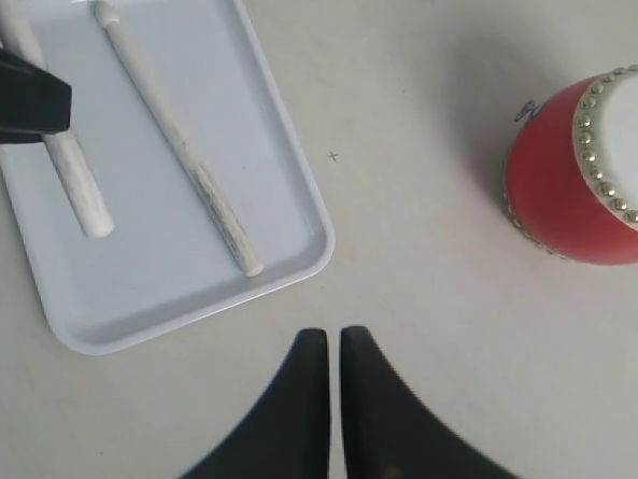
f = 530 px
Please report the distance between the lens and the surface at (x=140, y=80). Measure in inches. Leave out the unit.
15.3
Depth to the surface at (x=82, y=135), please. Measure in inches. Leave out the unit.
14.8
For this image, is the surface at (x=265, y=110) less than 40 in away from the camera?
Yes.
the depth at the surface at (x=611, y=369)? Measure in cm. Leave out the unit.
42.1
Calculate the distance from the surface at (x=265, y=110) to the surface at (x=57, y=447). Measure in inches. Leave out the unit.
10.5
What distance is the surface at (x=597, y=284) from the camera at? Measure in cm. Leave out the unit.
43.5
